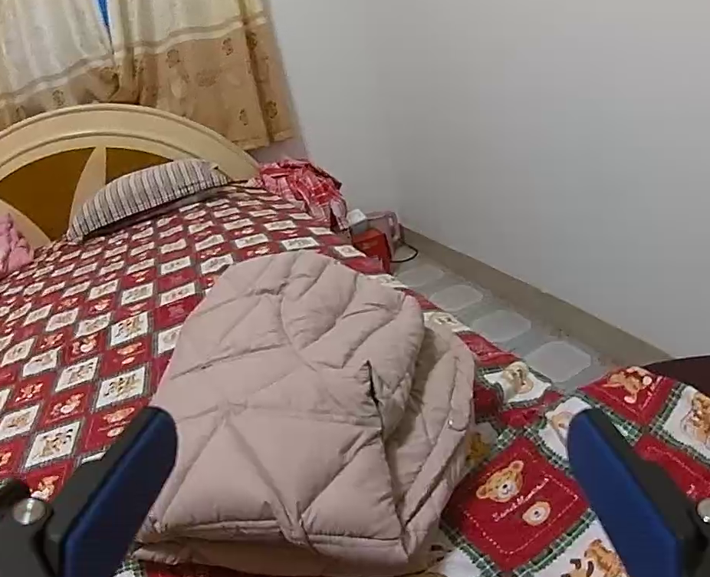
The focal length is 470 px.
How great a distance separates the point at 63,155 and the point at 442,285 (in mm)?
1745

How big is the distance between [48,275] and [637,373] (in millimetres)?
1505

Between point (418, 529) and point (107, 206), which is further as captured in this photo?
point (107, 206)

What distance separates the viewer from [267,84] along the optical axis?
1940mm

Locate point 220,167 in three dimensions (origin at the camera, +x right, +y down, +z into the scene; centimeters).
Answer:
(-59.0, -52.4, 195.8)

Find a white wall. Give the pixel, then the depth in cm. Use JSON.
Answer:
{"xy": [613, 98], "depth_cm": 101.8}

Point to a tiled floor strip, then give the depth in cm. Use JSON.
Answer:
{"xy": [505, 322], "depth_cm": 167.3}

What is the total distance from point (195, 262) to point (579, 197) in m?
1.08

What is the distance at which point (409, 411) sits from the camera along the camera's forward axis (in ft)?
1.06

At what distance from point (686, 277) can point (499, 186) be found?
76.7cm

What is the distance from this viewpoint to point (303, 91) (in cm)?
205.5

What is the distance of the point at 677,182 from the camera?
938mm

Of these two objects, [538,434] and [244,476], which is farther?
[538,434]

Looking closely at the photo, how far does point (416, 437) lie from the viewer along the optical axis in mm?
307

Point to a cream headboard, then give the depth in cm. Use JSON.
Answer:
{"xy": [76, 144], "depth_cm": 168.5}

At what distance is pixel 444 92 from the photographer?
1674 millimetres

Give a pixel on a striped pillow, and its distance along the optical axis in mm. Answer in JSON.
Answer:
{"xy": [145, 194], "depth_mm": 1577}

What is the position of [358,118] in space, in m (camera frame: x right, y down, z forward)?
(0.014, -0.823, 2.190)

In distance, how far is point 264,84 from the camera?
193.9 cm

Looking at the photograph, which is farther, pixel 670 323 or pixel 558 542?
pixel 670 323

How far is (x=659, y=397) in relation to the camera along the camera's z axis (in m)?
0.35
